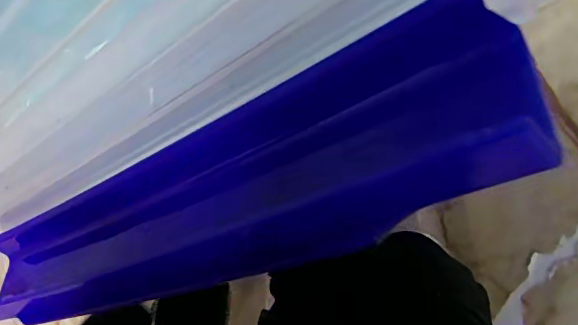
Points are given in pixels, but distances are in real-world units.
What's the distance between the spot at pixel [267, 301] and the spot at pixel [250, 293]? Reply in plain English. A string stretched from the spot at pixel [267, 301] to the spot at pixel [250, 293] would measure 0.3 inches.
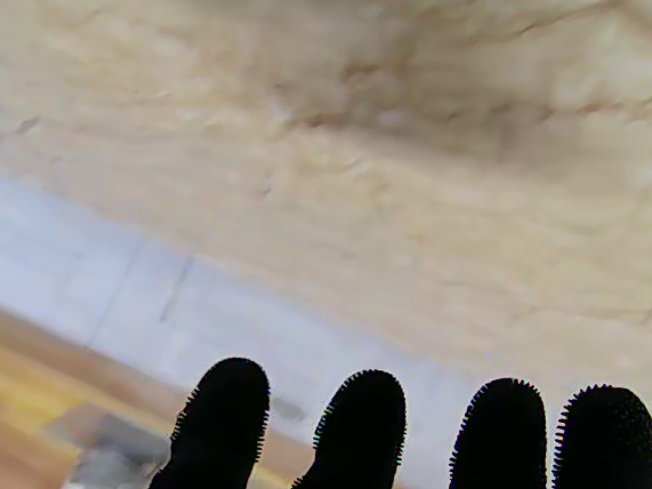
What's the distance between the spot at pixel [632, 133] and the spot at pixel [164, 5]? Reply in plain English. A string stretched from the spot at pixel [632, 133] to the spot at pixel [164, 5] would measure 6.4 inches.
